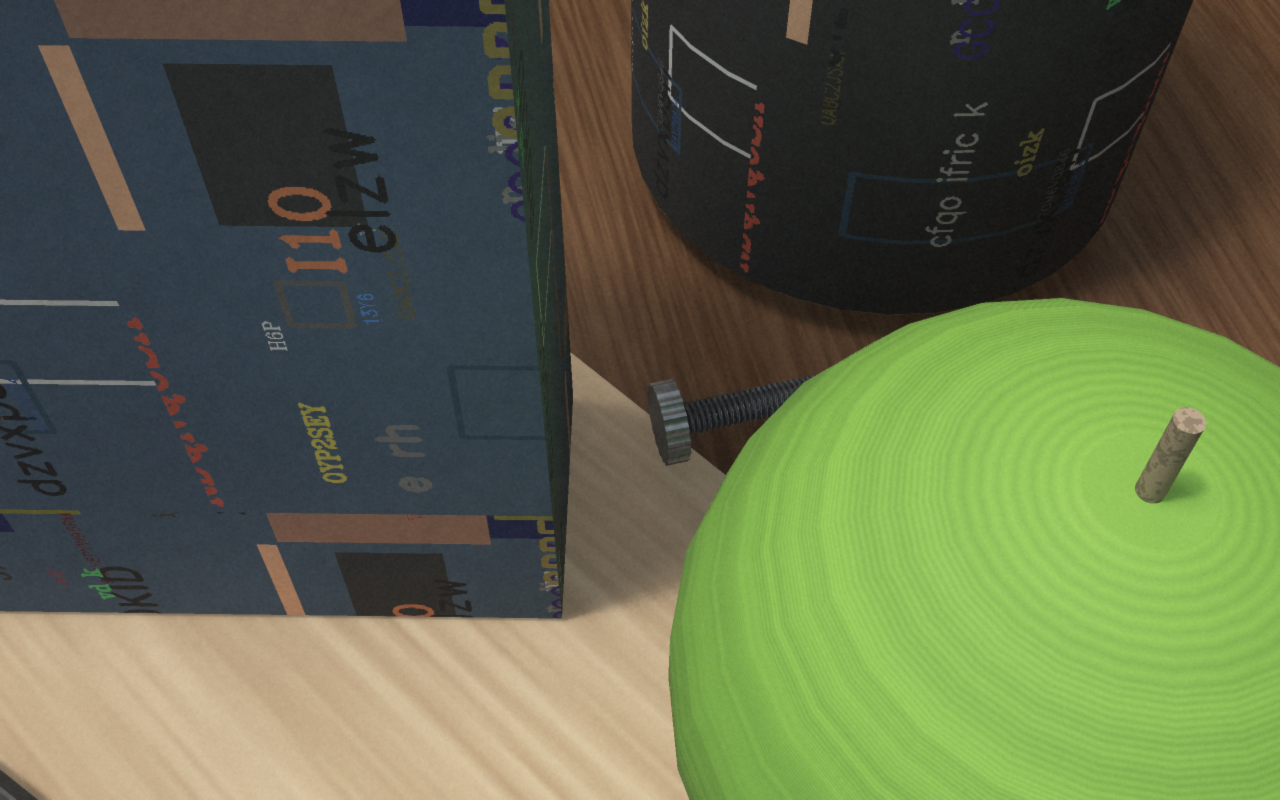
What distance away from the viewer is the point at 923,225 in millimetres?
198

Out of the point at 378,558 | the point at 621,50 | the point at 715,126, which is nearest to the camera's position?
the point at 378,558

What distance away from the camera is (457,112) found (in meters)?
0.115

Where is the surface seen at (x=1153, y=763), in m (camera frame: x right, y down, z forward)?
(0.039, 0.028, 0.108)

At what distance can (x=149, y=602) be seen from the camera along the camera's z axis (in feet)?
0.610

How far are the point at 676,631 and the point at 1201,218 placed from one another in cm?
14.0

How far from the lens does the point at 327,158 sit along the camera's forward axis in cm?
11.9

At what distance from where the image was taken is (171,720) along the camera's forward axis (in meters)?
0.181

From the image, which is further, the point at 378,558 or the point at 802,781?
the point at 378,558

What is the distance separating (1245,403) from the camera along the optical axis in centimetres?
12.4

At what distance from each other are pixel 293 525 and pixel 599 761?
4.8 centimetres

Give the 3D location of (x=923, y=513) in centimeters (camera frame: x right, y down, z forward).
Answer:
(2.4, 1.0, 11.9)

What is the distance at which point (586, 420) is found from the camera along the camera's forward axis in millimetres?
208

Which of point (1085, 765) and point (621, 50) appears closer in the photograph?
point (1085, 765)

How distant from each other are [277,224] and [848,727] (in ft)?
0.218

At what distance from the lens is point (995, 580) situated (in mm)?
114

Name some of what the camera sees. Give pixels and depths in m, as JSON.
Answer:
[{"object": "bolt", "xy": [708, 413], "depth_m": 0.199}]

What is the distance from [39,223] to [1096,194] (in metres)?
0.148
